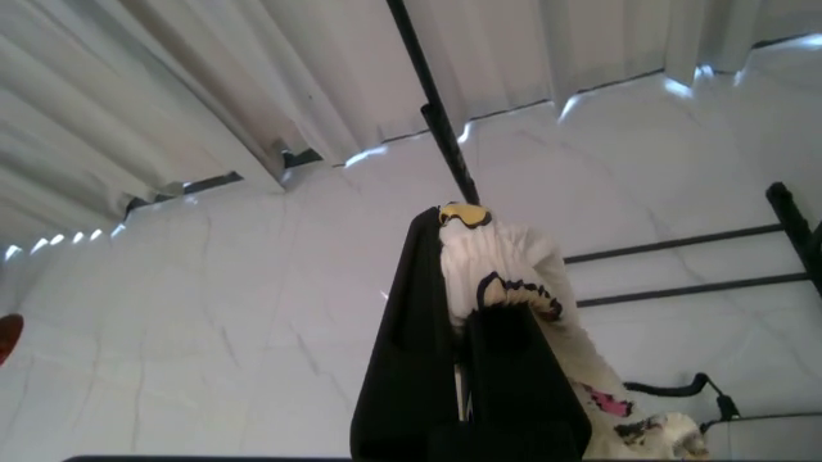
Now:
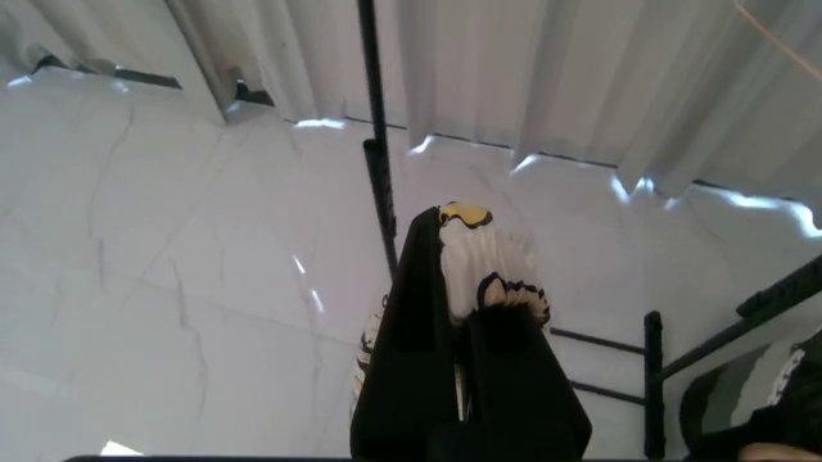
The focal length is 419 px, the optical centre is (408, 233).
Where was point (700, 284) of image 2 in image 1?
[813, 138]
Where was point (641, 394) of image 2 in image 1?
[799, 269]
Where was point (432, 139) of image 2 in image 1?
[470, 124]
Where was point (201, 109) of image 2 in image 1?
[261, 187]
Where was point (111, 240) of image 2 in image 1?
[230, 324]
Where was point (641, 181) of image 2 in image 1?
[697, 71]
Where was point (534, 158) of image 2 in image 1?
[576, 99]
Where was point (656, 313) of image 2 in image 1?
[778, 184]
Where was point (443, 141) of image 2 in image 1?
[482, 122]
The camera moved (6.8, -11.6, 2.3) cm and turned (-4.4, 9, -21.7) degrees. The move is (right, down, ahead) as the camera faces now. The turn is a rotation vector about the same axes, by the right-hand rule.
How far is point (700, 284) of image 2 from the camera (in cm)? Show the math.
Match in image 1: (813, 138)
Lens distortion: small
Without the rotation = (813, 138) rotated by (4.4, -9, 21.7) degrees = (715, 246)
Shift in y = 246 - 284 = -38 px
Pixels from centre = 246 - 233 = 13 px
Depth = (focal length * move down - pixels from centre * move ahead) / shift = (419 * (-11.6) - 13 * 2.3) / (-38) = (-4860.4 - 29.9) / (-38) = -4890.3 / (-38) = 128.7 cm
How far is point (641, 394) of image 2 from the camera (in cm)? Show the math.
Match in image 1: (799, 269)
Lens distortion: small
Without the rotation = (799, 269) rotated by (4.4, -9, 21.7) degrees = (659, 348)
Shift in y = 348 - 394 = -46 px
Pixels from centre = 348 - 233 = 115 px
Depth = (focal length * move down - pixels from centre * move ahead) / shift = (419 * (-11.6) - 115 * 2.3) / (-46) = (-4860.4 - 264.5) / (-46) = -5124.9 / (-46) = 111.4 cm
